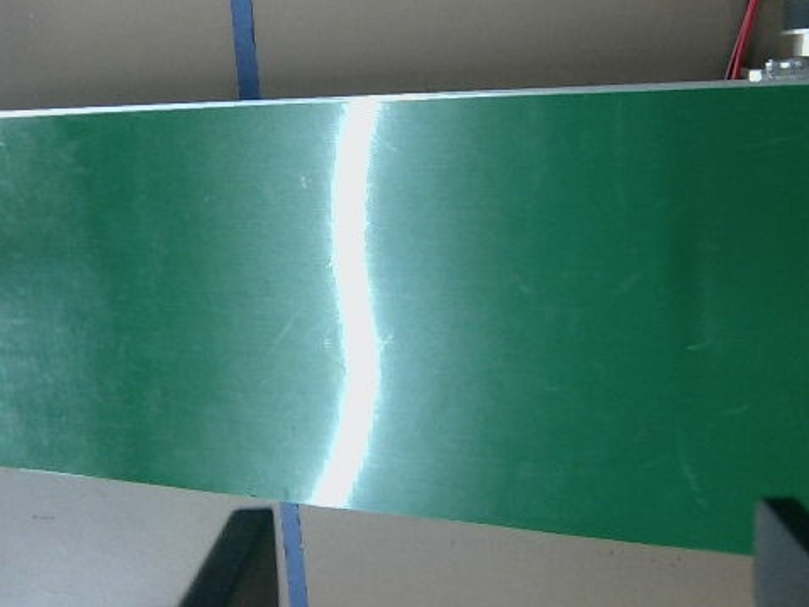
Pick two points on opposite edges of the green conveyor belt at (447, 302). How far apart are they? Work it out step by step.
Real span: about 14.5 cm
Edge pixels: (447, 99), (447, 517)
Span in pixels = 517 - 99 = 418 px
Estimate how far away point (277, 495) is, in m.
0.294
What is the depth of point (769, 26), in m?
0.281
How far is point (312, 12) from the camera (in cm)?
32.8
